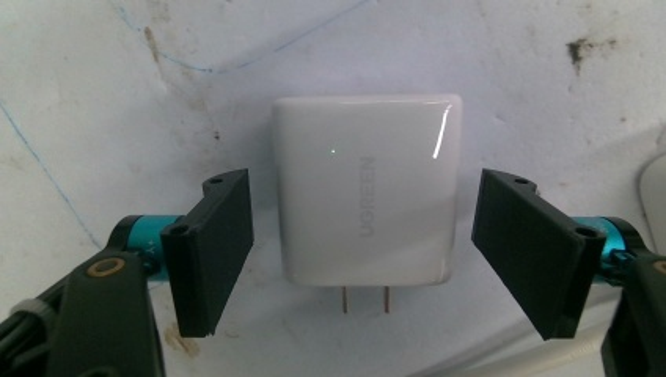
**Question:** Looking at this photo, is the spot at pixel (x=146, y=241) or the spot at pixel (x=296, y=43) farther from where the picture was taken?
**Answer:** It would be the spot at pixel (x=296, y=43).

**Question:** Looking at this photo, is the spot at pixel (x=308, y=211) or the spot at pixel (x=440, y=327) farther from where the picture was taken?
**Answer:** It would be the spot at pixel (x=440, y=327).

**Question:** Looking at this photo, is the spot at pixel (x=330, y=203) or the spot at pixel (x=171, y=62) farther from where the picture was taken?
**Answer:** It would be the spot at pixel (x=171, y=62).

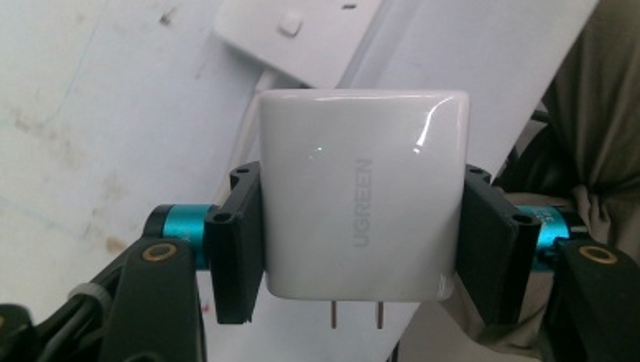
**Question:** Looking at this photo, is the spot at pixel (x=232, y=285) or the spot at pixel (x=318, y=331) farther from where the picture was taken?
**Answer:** It would be the spot at pixel (x=318, y=331).

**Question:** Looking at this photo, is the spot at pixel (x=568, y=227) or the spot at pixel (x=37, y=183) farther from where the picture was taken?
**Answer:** It would be the spot at pixel (x=37, y=183).

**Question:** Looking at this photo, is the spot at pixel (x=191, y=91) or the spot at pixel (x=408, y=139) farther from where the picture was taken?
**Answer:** It would be the spot at pixel (x=191, y=91).

